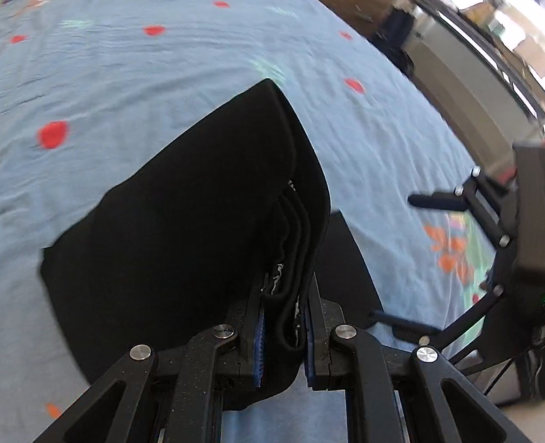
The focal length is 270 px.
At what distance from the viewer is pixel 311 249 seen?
0.107 meters

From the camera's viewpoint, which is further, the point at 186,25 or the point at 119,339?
the point at 186,25

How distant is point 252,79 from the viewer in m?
0.385

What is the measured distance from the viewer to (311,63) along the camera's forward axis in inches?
18.34

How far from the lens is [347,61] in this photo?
52.2cm

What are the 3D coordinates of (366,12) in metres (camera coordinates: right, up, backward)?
(0.604, 1.358, -1.295)

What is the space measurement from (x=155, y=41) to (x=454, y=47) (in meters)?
1.770

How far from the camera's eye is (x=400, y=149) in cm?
42.4

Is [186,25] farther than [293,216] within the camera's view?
Yes

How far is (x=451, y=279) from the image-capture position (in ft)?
1.120

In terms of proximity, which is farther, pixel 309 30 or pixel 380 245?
pixel 309 30

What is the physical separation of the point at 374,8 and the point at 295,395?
1.987m

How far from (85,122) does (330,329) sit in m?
0.350

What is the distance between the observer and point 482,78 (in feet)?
3.609

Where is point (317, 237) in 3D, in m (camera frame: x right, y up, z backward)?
(0.018, -0.007, -0.108)

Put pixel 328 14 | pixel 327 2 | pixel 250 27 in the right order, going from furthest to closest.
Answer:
pixel 327 2
pixel 328 14
pixel 250 27

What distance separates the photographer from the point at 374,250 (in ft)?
1.033

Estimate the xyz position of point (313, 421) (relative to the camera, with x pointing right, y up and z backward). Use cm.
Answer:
(3.7, -19.3, -20.6)

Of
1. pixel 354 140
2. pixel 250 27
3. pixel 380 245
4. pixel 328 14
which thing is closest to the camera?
pixel 380 245

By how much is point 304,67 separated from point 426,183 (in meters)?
0.310

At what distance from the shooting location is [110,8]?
38.7 cm

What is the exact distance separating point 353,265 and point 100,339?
257mm

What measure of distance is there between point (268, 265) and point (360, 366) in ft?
0.196
